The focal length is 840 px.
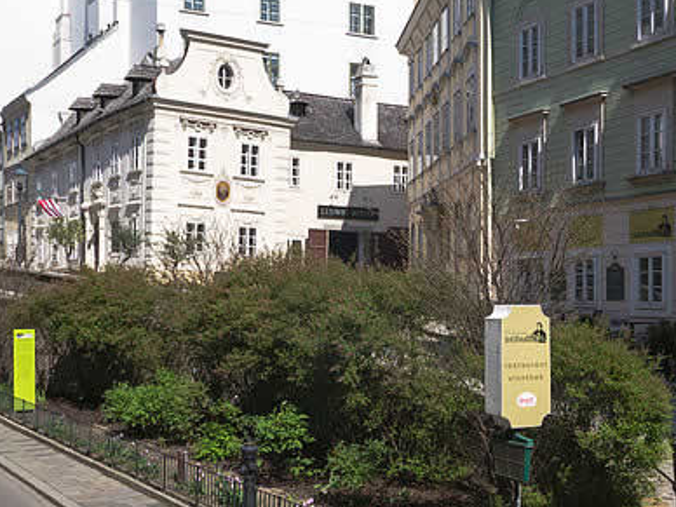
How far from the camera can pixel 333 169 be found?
46.8 meters

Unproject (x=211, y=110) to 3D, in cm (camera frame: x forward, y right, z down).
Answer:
(3878, -580, -654)

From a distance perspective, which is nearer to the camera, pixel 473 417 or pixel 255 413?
pixel 473 417

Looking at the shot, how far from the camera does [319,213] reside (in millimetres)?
45681

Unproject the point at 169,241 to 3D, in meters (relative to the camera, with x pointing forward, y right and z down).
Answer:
(27.43, -5.48, -0.39)

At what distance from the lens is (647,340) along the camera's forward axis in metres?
22.8

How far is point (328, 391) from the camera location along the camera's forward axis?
45.9 feet

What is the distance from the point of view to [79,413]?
2247 cm

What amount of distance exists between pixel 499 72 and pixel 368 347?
20.1 m

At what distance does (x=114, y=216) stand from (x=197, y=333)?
974 inches

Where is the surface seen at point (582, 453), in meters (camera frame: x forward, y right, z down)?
(9.69, 2.81, 2.31)

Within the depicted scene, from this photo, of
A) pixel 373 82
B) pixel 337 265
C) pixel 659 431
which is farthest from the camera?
pixel 373 82

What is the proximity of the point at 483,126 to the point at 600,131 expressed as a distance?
17.5 feet

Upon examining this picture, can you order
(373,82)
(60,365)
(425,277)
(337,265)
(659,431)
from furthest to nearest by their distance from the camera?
(373,82) → (60,365) → (337,265) → (425,277) → (659,431)

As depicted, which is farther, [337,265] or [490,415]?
[337,265]

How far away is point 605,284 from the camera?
86.1 feet

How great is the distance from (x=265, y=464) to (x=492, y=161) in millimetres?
17963

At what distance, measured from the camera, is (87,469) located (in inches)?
617

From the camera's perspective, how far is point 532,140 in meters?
28.7

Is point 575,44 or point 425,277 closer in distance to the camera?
point 425,277

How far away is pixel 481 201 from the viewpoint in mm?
15232

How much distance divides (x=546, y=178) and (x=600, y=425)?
17645 mm

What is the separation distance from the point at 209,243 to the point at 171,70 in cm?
1532
